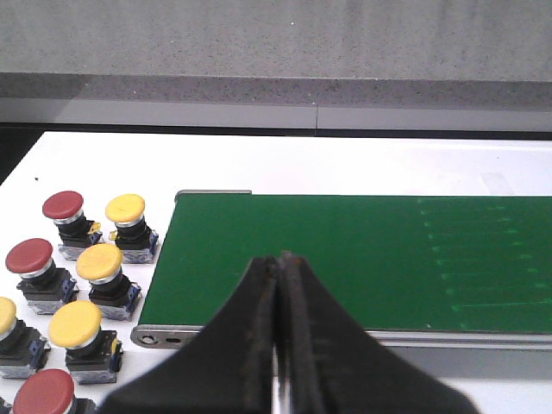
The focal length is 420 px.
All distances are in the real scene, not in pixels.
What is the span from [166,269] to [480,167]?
428 mm

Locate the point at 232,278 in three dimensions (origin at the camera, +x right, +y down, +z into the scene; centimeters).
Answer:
(-3.7, 7.6, 35.7)

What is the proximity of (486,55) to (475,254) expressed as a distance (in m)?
0.35

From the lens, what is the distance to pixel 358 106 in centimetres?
59.8

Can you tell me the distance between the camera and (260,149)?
1.998 feet

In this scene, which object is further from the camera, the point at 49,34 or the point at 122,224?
the point at 49,34

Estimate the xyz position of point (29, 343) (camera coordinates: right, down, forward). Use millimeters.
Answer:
(-206, 130, 355)

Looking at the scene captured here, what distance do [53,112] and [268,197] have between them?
1.322 ft

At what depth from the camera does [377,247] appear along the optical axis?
0.38m

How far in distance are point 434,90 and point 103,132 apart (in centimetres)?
48.3

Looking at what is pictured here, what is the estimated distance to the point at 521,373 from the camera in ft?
1.19

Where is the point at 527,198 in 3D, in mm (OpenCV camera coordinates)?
(247, 11, 420)

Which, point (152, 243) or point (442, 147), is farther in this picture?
point (442, 147)

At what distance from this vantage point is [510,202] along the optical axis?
41.8cm

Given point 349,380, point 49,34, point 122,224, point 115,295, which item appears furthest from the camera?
point 49,34

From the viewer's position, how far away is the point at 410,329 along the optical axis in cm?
31.8

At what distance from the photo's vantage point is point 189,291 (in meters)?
0.35

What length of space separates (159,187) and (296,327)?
497mm

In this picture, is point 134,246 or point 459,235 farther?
point 134,246

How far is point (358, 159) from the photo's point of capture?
0.59 m

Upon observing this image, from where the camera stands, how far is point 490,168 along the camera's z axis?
56.4 centimetres

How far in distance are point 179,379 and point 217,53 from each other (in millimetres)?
607

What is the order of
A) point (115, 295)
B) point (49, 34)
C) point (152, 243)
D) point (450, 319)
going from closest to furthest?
point (450, 319)
point (115, 295)
point (152, 243)
point (49, 34)
